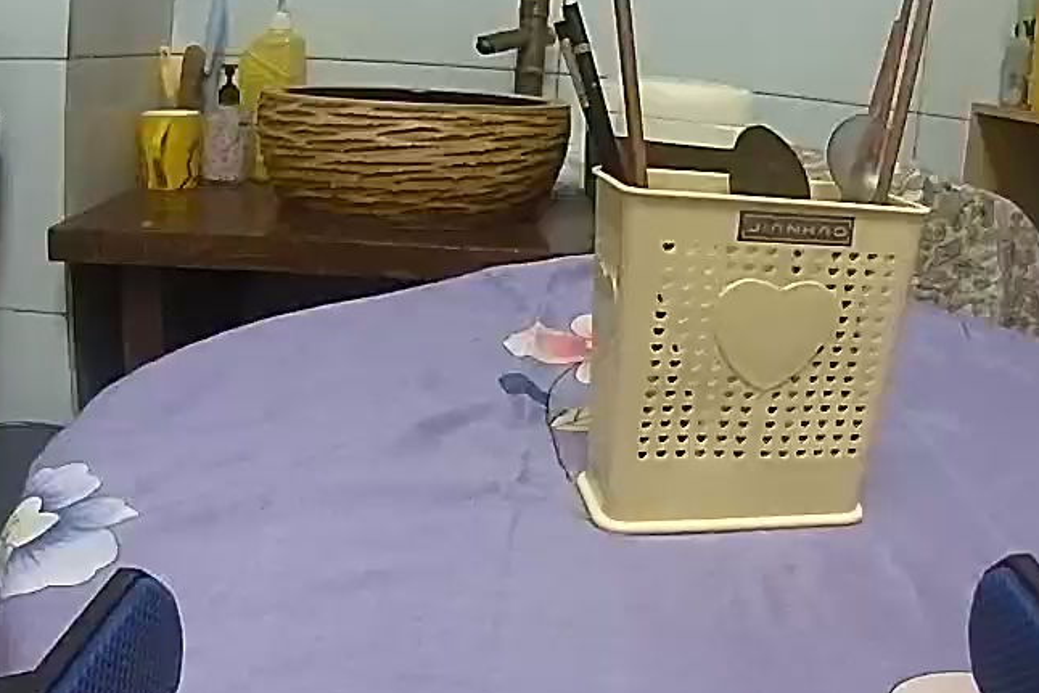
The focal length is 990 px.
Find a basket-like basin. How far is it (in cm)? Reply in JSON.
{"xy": [353, 150], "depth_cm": 103.2}
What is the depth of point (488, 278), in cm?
79.5
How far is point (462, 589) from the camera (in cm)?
37.2
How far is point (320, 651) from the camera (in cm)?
31.9
